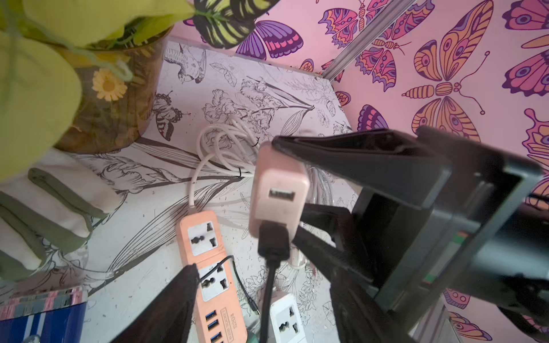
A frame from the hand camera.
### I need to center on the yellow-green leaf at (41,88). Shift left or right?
left

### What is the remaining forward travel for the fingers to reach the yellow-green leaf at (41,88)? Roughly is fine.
~0.03 m

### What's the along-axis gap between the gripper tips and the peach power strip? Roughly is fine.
~0.07 m

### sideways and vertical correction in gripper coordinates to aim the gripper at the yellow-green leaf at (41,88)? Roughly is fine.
0.11 m to the left and 0.08 m up

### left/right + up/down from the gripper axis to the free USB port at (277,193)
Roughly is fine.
0.01 m to the right and 0.04 m up

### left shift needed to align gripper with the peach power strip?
yes

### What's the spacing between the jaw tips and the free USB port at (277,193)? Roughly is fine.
~0.04 m

